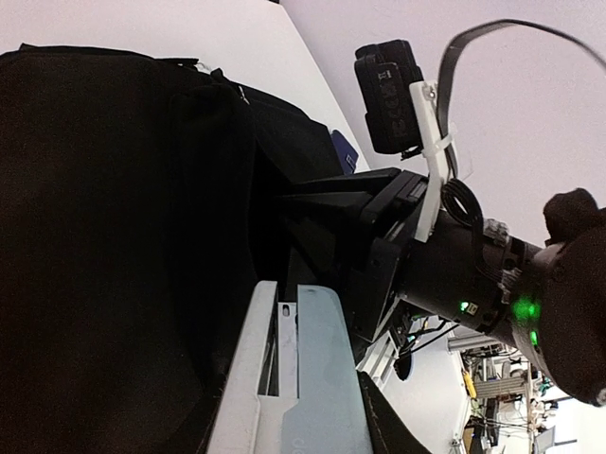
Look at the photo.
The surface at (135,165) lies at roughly 0.18m from the camera.
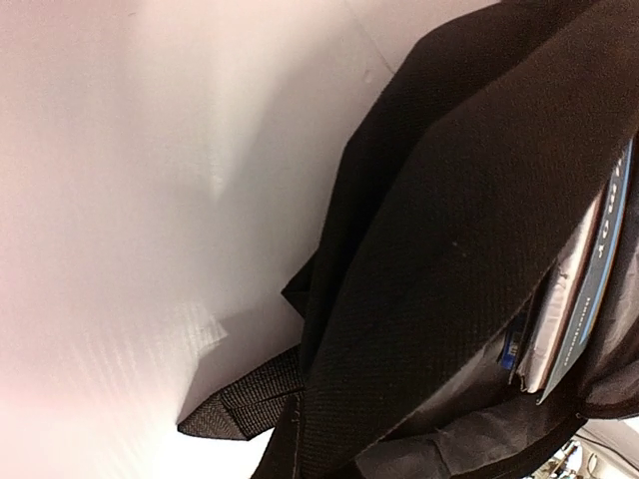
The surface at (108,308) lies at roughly 0.09m from the camera.
